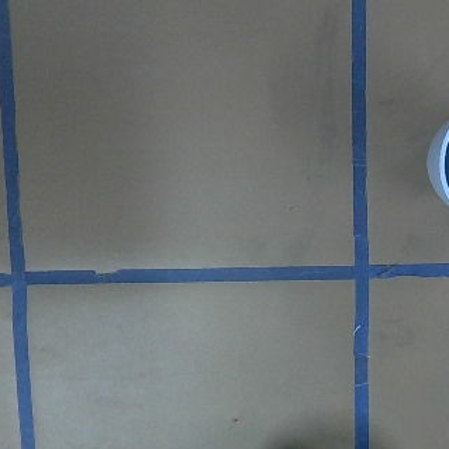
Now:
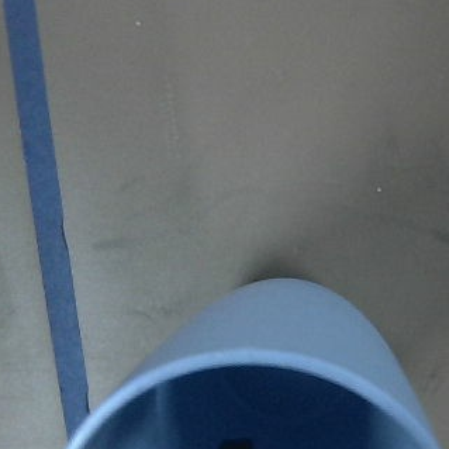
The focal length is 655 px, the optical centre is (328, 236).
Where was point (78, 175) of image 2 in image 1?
[375, 68]
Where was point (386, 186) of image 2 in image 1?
out of view
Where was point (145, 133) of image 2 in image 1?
[409, 50]
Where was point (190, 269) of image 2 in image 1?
[423, 117]
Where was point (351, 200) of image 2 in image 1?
out of view
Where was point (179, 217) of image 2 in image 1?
[421, 91]
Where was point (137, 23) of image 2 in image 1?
out of view
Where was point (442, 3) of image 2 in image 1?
out of view
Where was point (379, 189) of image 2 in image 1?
out of view
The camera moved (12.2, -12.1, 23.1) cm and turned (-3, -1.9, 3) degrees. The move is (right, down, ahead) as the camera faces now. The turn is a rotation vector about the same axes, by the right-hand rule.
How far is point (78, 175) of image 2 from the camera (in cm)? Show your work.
Same point in image 1: (375, 68)
Lens distortion: small
With the camera's turn undone = (375, 68) rotated by (3, 1.9, -3) degrees = (388, 28)
Parallax in x = 388 − 78 = 310 px
Pixels from centre = 388 − 328 = 60 px
Depth = (focal length × move right − pixels from centre × move ahead) / parallax = (655 × 12.2 − 60 × 23.1) / 310 = (7991 − 1386) / 310 = 6605 / 310 = 21.3 cm
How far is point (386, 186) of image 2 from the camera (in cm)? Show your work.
Same point in image 1: out of view, so can't triangulate
Estimated depth ≈ 21.3 cm
